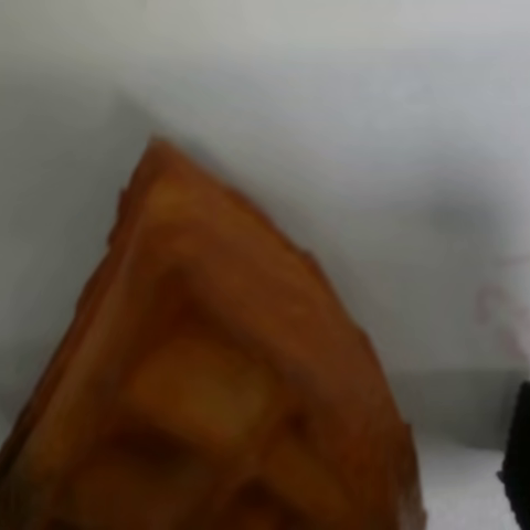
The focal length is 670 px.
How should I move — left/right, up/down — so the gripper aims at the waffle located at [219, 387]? left: 0.003 m and up: 0.023 m
